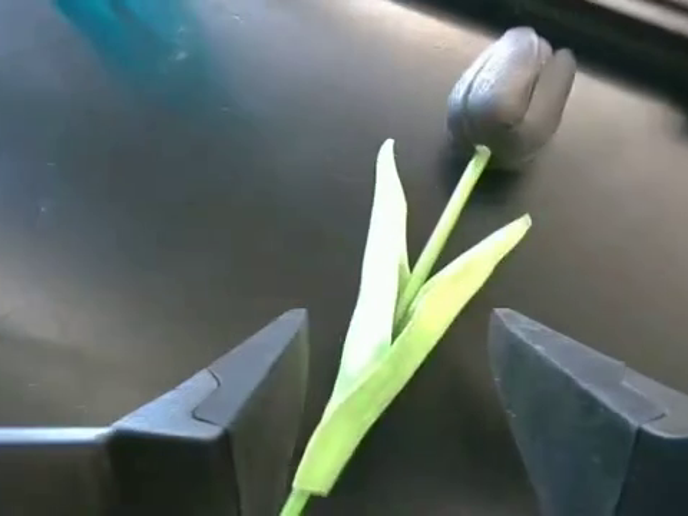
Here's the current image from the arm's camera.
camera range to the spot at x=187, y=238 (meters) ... 0.168
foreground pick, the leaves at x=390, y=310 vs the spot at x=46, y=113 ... leaves at x=390, y=310
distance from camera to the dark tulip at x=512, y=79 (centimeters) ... 13.6
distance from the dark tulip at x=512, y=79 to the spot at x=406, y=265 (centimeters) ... 6.4
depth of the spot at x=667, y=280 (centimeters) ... 14.5
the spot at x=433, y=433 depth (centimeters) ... 13.9
